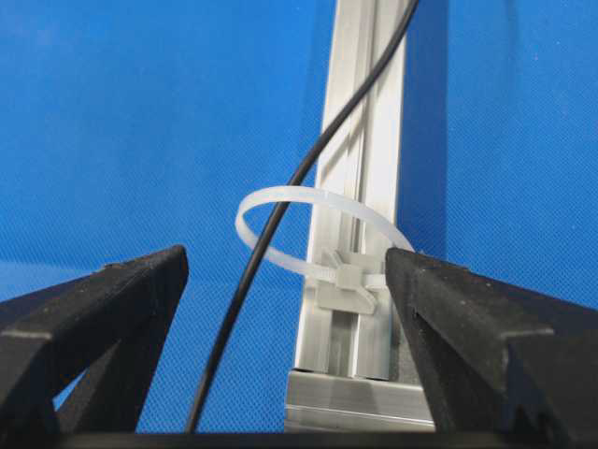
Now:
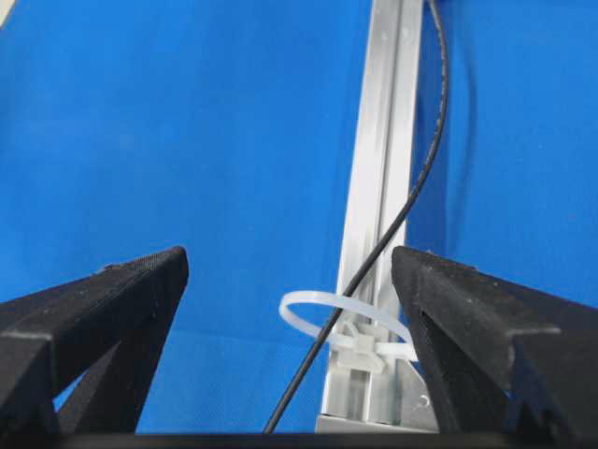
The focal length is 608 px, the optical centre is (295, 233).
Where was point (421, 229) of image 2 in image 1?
[416, 143]
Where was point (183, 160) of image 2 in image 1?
[119, 64]
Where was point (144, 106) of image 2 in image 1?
out of view
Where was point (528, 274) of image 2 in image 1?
[549, 194]
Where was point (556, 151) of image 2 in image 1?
[577, 49]
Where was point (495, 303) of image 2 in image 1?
on the gripper
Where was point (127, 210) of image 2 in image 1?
[47, 125]
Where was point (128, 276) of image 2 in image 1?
on the gripper
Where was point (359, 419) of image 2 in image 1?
[343, 375]
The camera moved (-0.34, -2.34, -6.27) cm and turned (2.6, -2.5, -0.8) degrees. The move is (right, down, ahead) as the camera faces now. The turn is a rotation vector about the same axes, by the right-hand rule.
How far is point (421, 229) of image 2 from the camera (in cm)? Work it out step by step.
Match in image 1: (416, 143)
Lens distortion: small
With the camera's turn undone = (416, 143) rotated by (-2.6, 2.5, 0.8) degrees = (444, 172)
Parallax in y = 172 − 229 = -57 px
Pixels from centre = 172 − 233 = -61 px
Depth = (focal length × move down − pixels from centre × move ahead) ÷ parallax = (608 × (-2.34) − (-61) × (-6.27)) ÷ (-57) = (-1422.72 − 382.47) ÷ (-57) = -1805.19 ÷ (-57) = 31.7 cm
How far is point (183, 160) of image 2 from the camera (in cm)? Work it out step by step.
Match in image 1: (119, 64)
Lens distortion: small
With the camera's turn undone = (119, 64) rotated by (-2.6, 2.5, 0.8) degrees = (151, 93)
Parallax in y = 93 − 160 = -67 px
Pixels from centre = 93 − 233 = -140 px
Depth = (focal length × move down − pixels from centre × move ahead) ÷ parallax = (608 × (-2.34) − (-140) × (-6.27)) ÷ (-67) = (-1422.72 − 877.8) ÷ (-67) = -2300.52 ÷ (-67) = 34.3 cm
